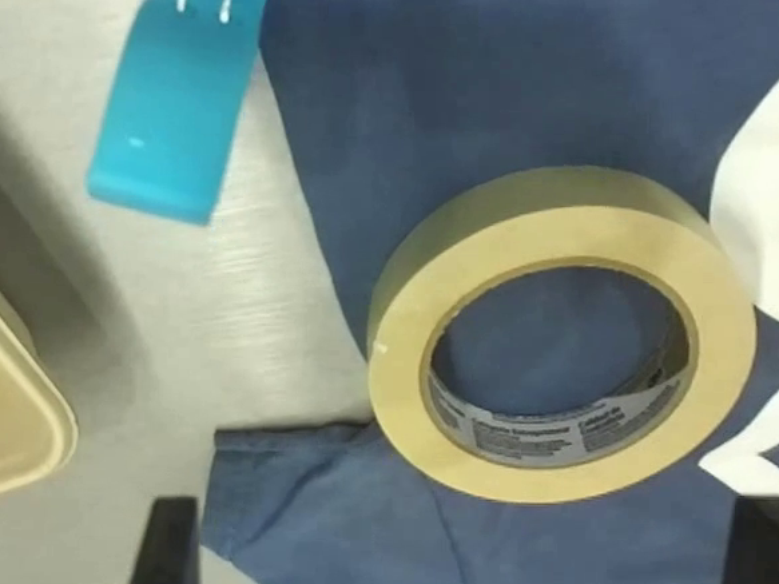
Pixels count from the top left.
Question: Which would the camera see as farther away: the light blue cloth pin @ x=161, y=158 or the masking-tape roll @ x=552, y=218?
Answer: The masking-tape roll.

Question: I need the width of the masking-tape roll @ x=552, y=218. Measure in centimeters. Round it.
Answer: Approximately 11 centimeters.

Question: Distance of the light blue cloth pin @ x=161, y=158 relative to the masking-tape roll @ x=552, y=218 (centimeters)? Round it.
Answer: Approximately 14 centimeters.

